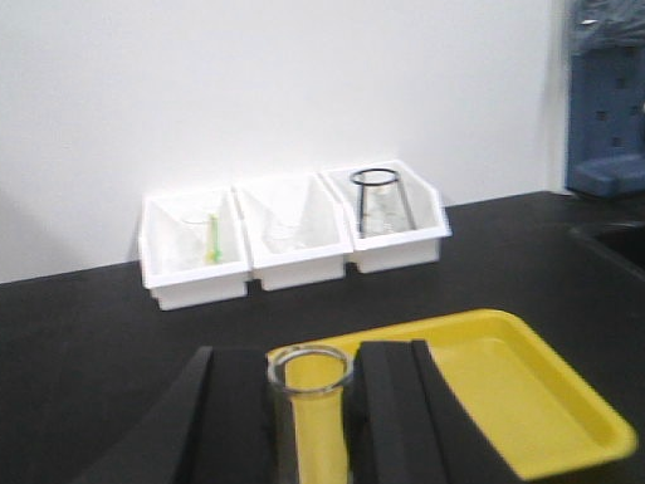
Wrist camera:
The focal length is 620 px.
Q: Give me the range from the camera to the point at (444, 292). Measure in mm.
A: Maybe 903 mm.
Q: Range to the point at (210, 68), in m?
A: The depth is 1.003 m.
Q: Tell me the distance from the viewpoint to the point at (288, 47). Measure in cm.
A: 101.9 cm.
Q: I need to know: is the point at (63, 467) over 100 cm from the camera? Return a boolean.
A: false
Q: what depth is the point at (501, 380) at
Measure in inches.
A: Somewhere near 28.0 in.
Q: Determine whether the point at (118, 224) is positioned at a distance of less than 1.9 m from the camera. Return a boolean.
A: true
